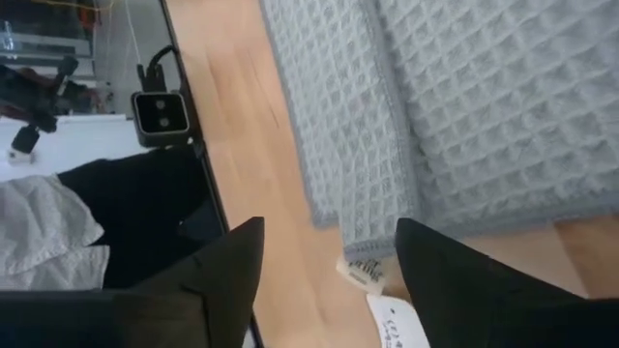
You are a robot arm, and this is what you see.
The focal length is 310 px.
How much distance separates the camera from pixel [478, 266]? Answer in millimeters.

It's roughly 71 millimeters from the lens.

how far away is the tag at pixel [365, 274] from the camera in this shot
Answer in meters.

The depth is 0.155 meters.

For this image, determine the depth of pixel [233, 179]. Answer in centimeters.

Its depth is about 26.4 centimeters.

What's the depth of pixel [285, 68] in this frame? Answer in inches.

Its depth is about 6.9 inches.

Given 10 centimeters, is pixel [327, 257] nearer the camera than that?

Nope

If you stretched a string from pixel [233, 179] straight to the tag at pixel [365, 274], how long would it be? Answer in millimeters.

Best guess: 149 millimeters.

